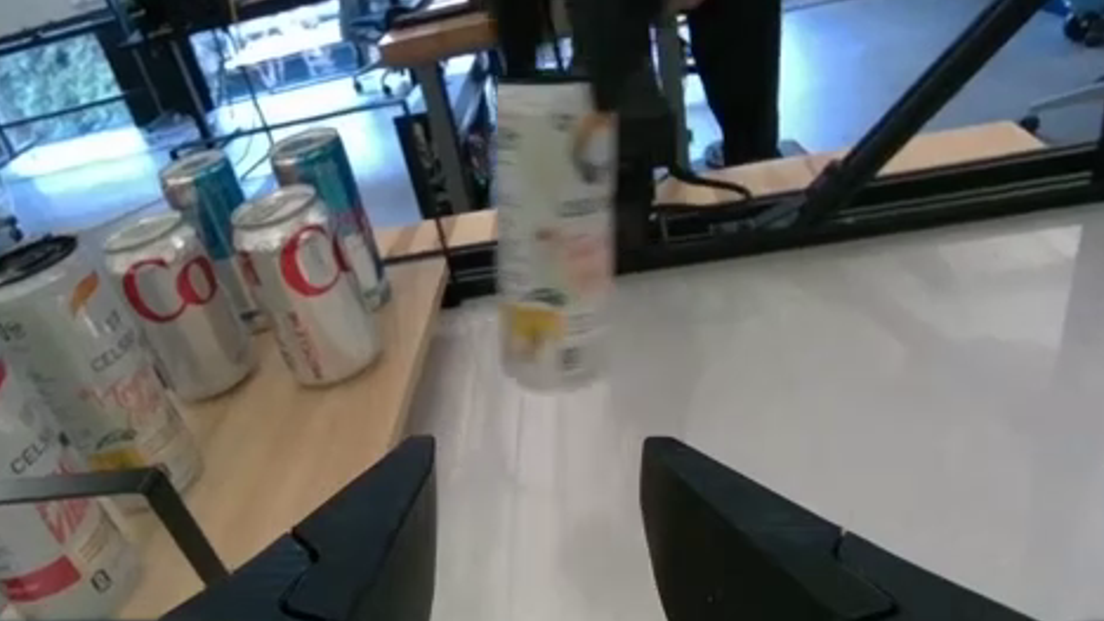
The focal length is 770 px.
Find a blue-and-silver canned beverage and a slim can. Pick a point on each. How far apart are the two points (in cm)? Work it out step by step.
Blue-and-silver canned beverage: at (310, 164), depth ≈ 51.4 cm
Slim can: at (159, 263), depth ≈ 47.7 cm
Difference in the image plane ≈ 11.2 cm
Depth difference = 51.4 − 47.7 = 3.7 cm
Total distance = √(difference in the image plane² + depth difference²) = √(11.2² + 3.7²) = 11.8 cm
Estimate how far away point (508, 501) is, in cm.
45.2
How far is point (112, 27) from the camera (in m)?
3.691
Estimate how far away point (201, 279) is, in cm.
49.5
